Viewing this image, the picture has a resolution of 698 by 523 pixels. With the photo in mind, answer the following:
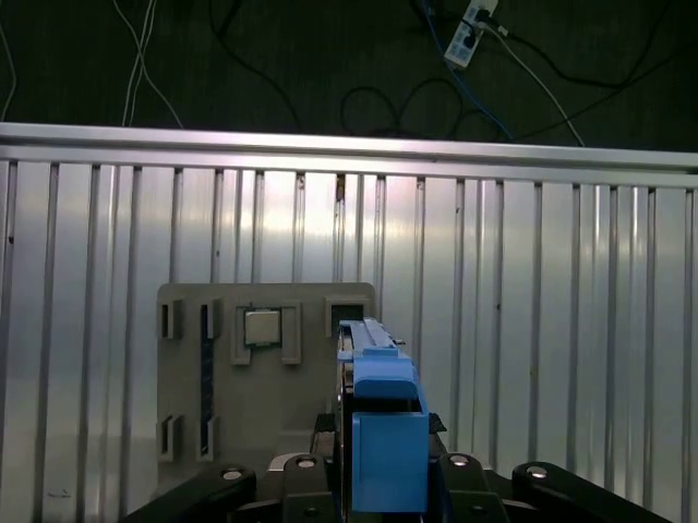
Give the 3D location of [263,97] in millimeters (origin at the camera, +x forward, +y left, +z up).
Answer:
(1257, 242, 493)

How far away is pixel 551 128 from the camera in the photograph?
130.8cm

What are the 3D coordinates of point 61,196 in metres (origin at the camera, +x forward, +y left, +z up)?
(0.419, 0.279, 0.068)

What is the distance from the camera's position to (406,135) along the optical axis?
1277 millimetres

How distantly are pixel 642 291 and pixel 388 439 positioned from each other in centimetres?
43.4

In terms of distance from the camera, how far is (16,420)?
41.1 cm

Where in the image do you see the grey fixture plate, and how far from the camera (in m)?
(274,381), 0.411 m

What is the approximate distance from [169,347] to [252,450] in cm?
12.6

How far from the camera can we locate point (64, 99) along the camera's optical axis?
1249 mm

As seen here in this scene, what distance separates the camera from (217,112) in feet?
4.106

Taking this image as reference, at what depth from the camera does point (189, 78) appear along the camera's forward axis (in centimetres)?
125.3

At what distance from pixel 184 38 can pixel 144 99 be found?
215 millimetres

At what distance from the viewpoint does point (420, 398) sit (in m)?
0.124

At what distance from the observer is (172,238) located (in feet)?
1.393

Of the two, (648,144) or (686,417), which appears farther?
(648,144)

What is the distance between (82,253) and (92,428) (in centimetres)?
17.0

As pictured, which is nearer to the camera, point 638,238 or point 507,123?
point 638,238

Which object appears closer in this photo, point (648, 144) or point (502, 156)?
point (502, 156)
